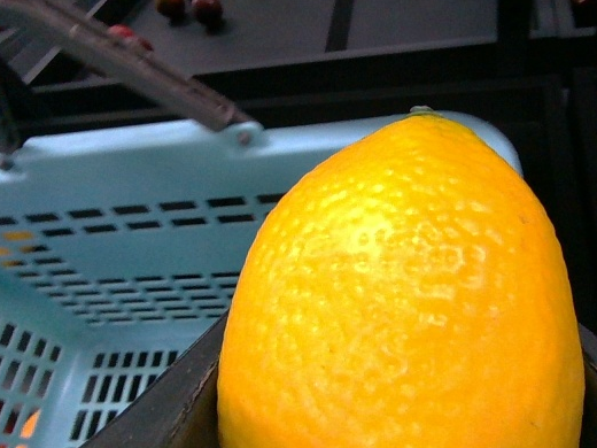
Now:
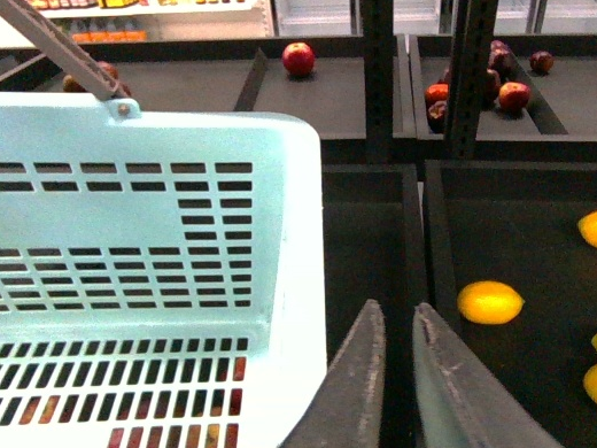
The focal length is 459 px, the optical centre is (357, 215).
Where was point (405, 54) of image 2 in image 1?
out of view
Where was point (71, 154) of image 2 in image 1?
[191, 192]
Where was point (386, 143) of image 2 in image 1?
[522, 49]
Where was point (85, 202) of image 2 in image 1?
[214, 234]
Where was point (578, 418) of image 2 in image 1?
out of view
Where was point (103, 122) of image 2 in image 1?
[223, 156]
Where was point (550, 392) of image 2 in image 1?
out of view
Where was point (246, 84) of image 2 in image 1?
out of view
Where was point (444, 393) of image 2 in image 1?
on the gripper
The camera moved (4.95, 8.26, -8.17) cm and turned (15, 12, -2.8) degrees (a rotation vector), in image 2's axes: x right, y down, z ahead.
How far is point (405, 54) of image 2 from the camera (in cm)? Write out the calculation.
Same point in image 1: out of view, so can't triangulate
Estimated depth ≈ 132.2 cm
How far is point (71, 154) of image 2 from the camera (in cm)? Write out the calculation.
Same point in image 1: (191, 192)
Lens distortion: small
With the camera's turn undone = (191, 192) rotated by (-15, -12, 2.8) degrees = (65, 306)
Disparity in y = 306 - 154 = 152 px
Pixels from centre = 306 - 215 = 91 px
Depth = (focal length * move down - pixels from centre * move ahead) / disparity = (459 * 8.26 - 91 * (-8.17)) / 152 = (3791.34 - (-743.47)) / 152 = 4534.81 / 152 = 29.8 cm
